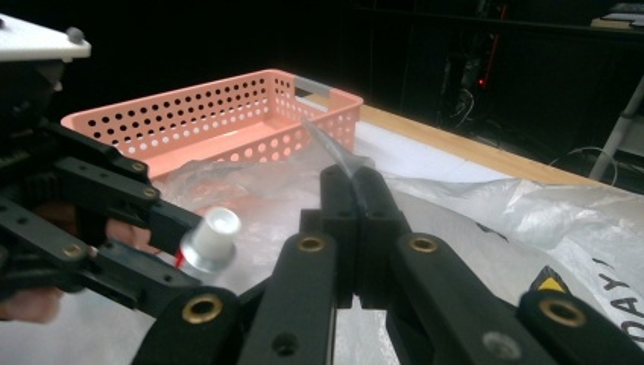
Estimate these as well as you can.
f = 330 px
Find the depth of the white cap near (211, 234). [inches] roughly 5.1 in
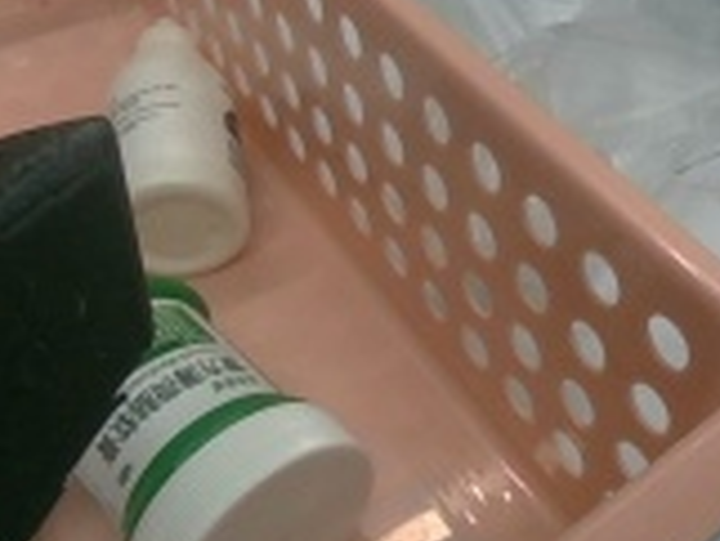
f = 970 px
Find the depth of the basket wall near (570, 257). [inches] roughly 5.9 in
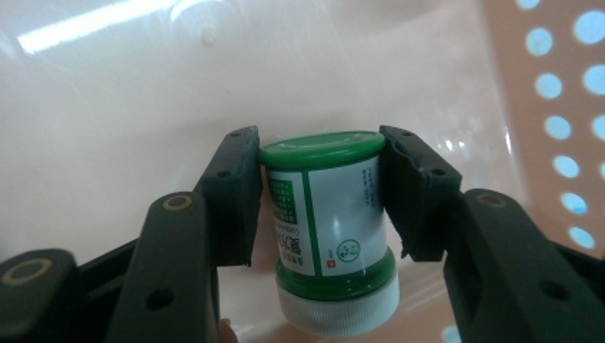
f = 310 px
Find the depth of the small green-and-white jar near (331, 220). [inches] roughly 3.5 in
